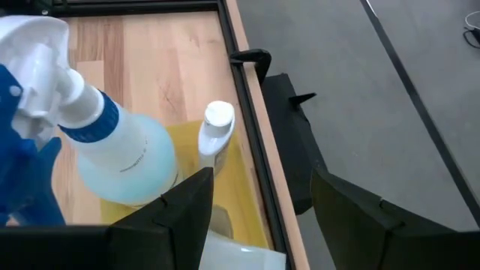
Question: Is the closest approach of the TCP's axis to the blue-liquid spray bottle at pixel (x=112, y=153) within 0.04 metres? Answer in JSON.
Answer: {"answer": false}

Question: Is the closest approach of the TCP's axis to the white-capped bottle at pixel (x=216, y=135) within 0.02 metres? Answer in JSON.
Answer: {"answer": false}

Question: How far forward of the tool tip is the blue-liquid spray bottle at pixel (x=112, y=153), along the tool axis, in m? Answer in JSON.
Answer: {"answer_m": 0.059}

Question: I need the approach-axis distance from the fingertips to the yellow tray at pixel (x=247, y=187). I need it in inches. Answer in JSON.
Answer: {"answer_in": 9.4}

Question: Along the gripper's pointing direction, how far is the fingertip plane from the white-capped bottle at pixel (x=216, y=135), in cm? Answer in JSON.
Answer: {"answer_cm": 12.8}

